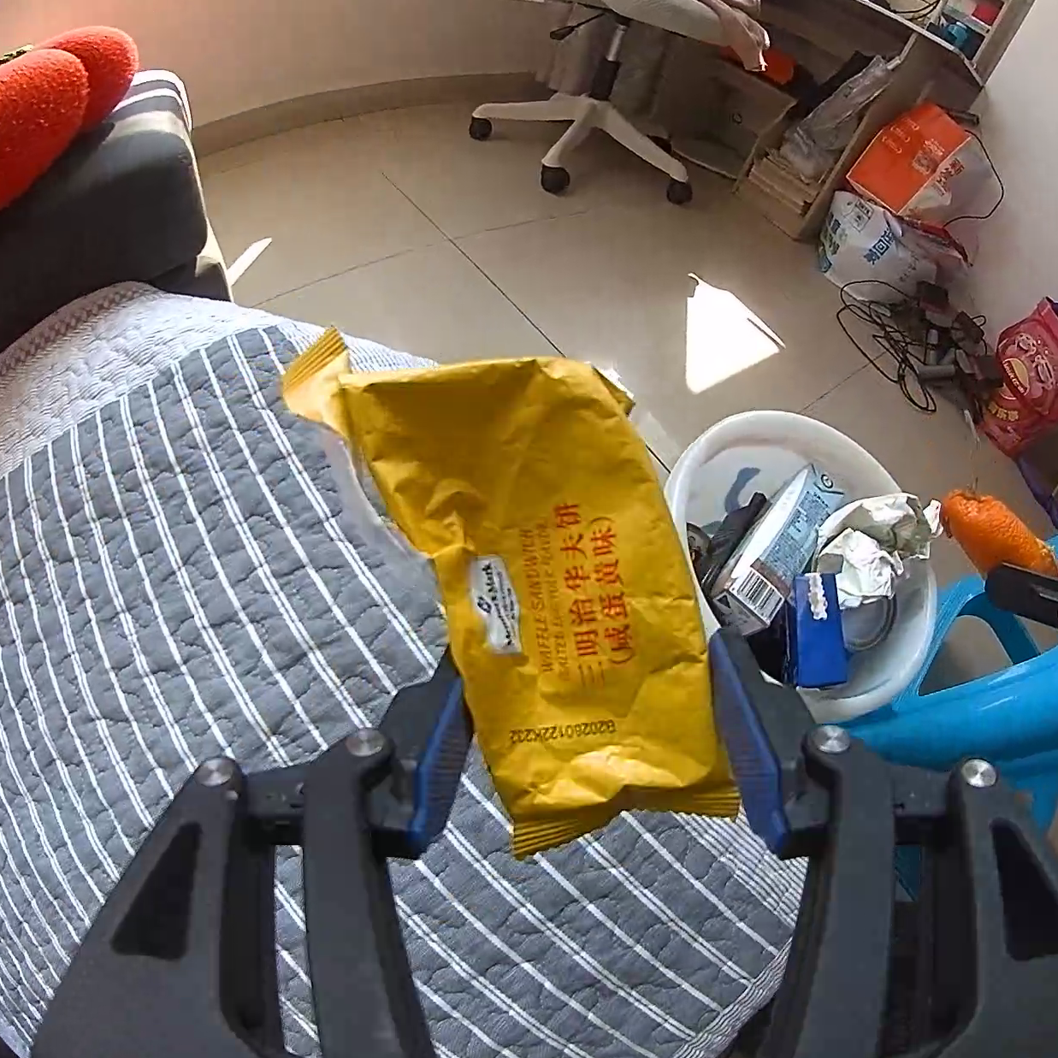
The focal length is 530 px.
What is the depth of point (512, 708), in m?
0.11
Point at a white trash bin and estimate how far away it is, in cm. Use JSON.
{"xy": [747, 432], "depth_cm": 31.2}
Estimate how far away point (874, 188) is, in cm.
95.5
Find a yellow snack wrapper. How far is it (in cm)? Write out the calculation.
Pixel: (531, 562)
Edges: (445, 617), (666, 505)
Apparent size = √((666 - 445)² + (617 - 505)²) = 248 px
True size ≈ 5.3 cm
Distance = focal length · true size / apparent size = 530 · 5.3 / 248 = 11.3 cm
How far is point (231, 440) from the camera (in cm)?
24.3
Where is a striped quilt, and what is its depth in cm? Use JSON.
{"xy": [148, 611], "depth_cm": 19.0}
